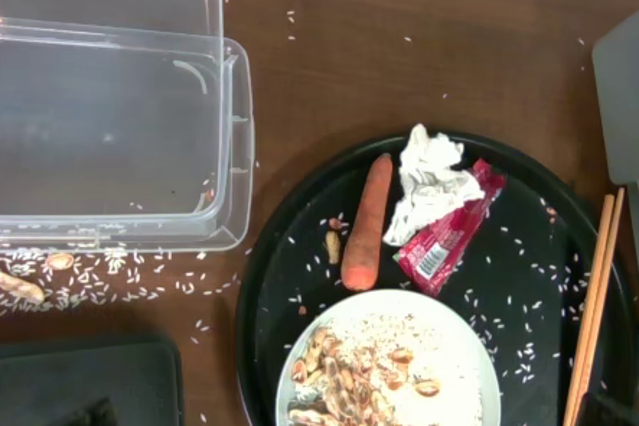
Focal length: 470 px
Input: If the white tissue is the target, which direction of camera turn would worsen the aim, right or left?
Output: left
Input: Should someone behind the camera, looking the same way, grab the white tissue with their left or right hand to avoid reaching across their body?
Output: right
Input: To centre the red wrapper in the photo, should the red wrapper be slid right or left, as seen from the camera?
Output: left
